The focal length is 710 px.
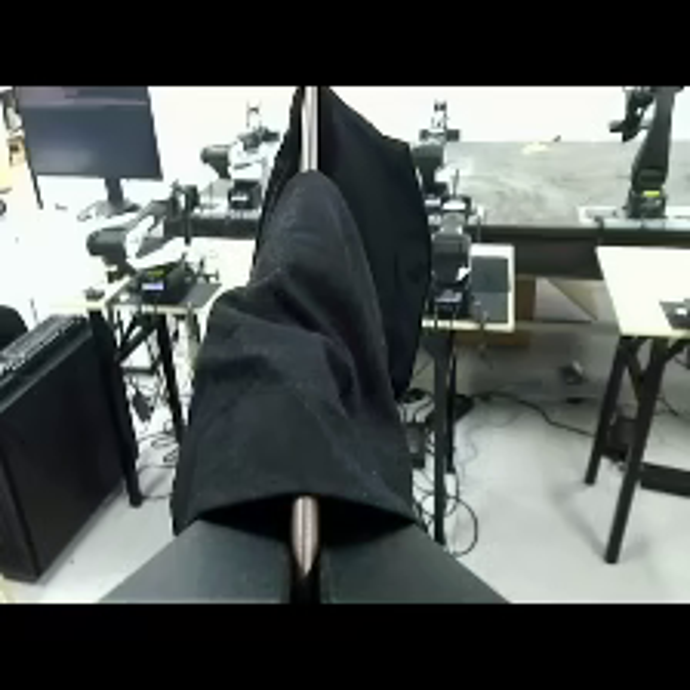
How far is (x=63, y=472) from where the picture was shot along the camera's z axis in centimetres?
231.3

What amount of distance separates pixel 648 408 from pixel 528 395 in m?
1.264

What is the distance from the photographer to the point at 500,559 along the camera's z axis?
229.8 centimetres

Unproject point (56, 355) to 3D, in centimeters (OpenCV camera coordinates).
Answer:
(-77.0, -8.5, 224.4)

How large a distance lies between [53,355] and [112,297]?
0.267 m

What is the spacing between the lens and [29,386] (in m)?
2.097

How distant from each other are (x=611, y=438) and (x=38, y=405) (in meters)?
2.075

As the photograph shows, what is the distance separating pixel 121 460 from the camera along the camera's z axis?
2575 mm

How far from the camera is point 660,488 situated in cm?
256.2

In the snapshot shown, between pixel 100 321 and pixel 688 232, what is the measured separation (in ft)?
6.484

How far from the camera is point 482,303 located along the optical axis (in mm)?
1833

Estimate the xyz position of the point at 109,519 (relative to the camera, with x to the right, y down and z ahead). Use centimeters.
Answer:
(-69.4, 49.9, 257.8)

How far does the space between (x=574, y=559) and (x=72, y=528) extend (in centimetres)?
166.7

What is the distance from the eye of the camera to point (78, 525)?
2.434 m

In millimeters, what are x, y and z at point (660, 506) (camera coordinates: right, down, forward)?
(1269, 436, 2487)

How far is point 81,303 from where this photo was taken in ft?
7.292

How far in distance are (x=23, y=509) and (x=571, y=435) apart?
212.2cm

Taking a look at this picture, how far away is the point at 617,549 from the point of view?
2.215m
